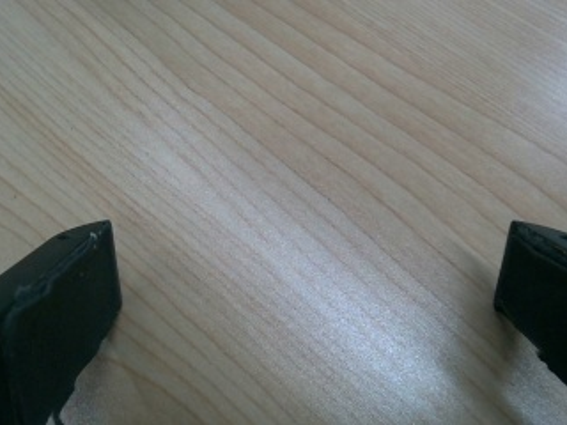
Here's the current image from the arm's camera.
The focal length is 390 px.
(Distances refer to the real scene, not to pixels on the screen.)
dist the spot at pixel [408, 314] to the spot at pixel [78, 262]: 3 in.
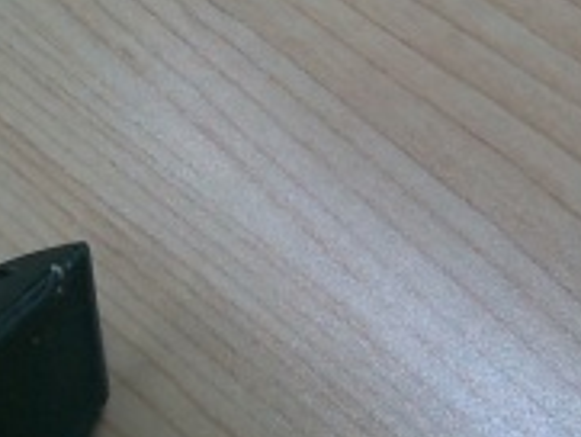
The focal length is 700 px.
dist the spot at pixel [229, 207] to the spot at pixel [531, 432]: 2 in.
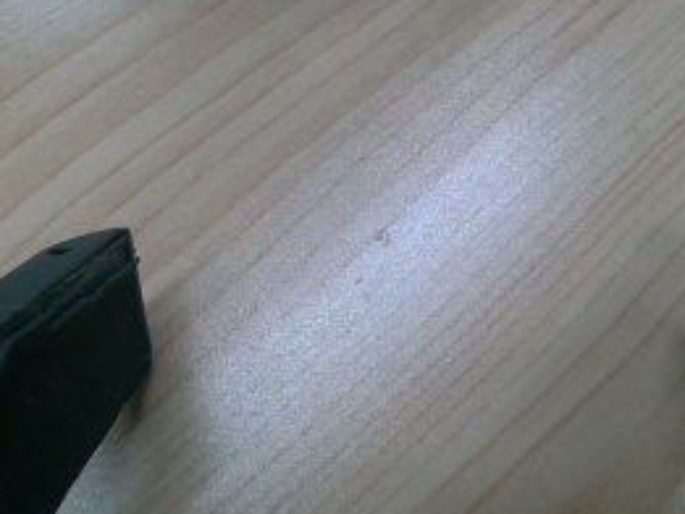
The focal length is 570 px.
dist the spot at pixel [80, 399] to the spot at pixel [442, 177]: 3 in.
